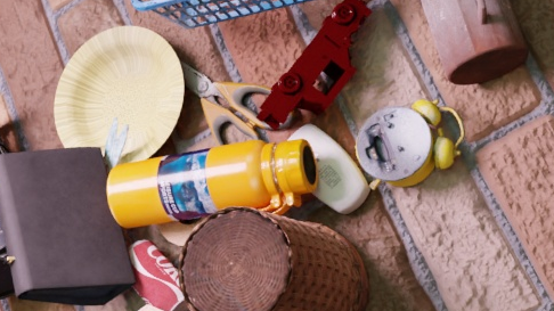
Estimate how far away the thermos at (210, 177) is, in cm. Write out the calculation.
Edge pixels: (105, 192), (316, 172)
Actual size across the line of sight: about 23.8 cm
Size in pixels = sqrt((316 - 105)^2 + (192 - 172)^2) = 212 px
Focal length: about 1050 px
Depth = focal length * actual size / size in pixels = 1050 * 23.8 / 212 = 117.9 cm
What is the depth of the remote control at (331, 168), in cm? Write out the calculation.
Edge pixels: (301, 125), (354, 211)
Actual size across the line of sight: about 11.3 cm
Size in pixels = sqrt((354 - 301)^2 + (211 - 125)^2) = 101 px
Depth = focal length * actual size / size in pixels = 1050 * 11.3 / 101 = 117.5 cm
